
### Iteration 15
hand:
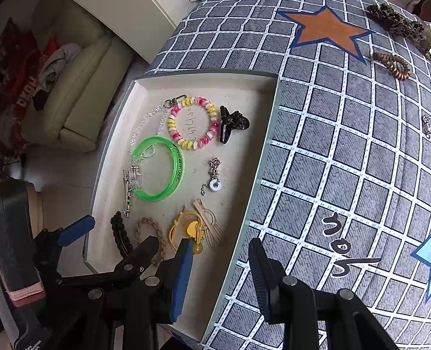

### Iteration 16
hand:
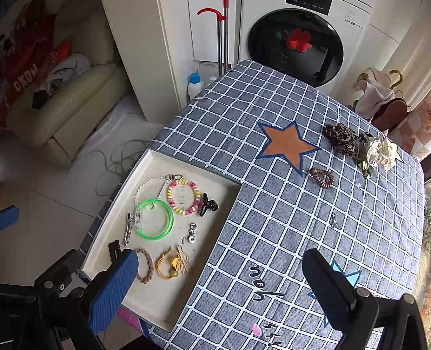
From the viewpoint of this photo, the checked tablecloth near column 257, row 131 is 44.4 centimetres away.
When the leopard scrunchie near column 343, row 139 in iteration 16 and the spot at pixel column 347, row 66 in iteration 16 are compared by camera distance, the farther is the spot at pixel column 347, row 66 in iteration 16.
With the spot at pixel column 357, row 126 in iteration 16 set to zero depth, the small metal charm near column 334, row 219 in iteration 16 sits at -12.3 centimetres.
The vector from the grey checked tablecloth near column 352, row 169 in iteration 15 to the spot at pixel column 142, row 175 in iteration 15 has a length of 24.7 centimetres.
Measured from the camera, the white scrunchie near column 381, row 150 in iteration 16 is 35.2 centimetres away.
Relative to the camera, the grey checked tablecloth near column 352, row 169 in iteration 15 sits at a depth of 16.3 centimetres.
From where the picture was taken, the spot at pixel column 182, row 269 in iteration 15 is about 8.8 centimetres away.
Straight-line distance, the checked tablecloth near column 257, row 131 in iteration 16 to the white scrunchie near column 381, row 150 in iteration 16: 32.7 centimetres.
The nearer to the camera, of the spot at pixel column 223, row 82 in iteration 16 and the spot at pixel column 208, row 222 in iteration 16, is the spot at pixel column 208, row 222 in iteration 16.
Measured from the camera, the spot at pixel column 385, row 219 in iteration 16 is 33.3 centimetres away.
